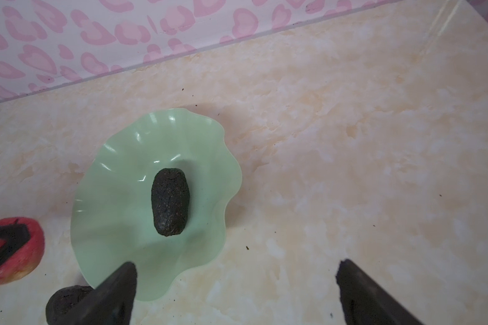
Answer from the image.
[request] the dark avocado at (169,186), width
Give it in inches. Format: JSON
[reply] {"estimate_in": 1.9}
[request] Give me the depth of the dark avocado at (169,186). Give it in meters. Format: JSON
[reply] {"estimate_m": 0.273}
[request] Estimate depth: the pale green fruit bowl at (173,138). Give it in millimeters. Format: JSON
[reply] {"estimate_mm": 325}
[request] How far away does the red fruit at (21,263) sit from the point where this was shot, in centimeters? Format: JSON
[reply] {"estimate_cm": 18.6}
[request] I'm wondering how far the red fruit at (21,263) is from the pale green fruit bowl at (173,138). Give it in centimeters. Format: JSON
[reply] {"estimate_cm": 20.2}
